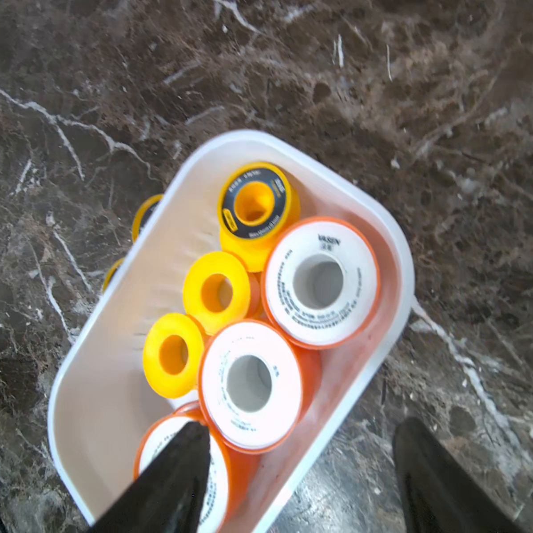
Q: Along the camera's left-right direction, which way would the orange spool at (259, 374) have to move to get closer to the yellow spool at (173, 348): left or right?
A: Left
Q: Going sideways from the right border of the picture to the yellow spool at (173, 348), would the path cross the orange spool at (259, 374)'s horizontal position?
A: Yes
